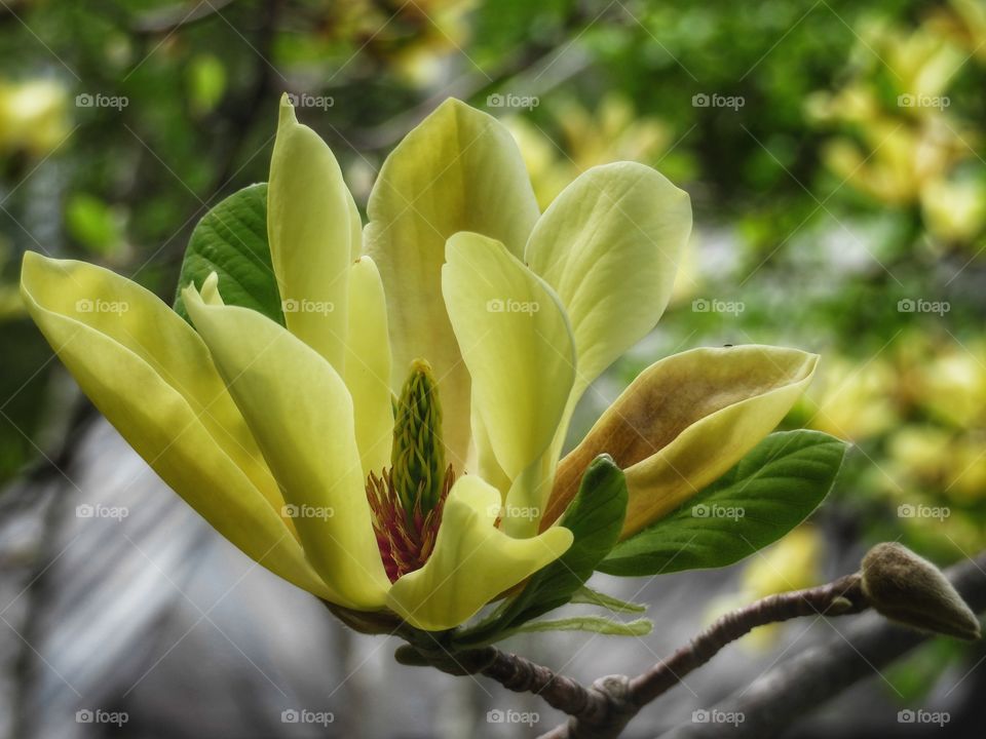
Tell me how far into the scene the flower center sits, measured from the camera. In metres, please. Roughly is fine. Just the number.

0.26

If you stretched a string from the green stamen cone near (419,441) straight to the green leaf near (737,508), how long would it be in metres? Roughly is fine. Just the number.

0.05

How far back from the lens is the yellow petal near (420,226) in metres? Roughly is fine. Just the number.

0.27

So how far away from us is the green leaf near (737,508) in this picture in metres? Roughly is fine. Just the number.

0.25

How far into the scene is the spot at (359,281), counting from the camera in metres? Roughly is fine. Just the number.

0.26

Need depth of the green stamen cone from the camera. In metres, please. Roughly is fine. Just the number.

0.25

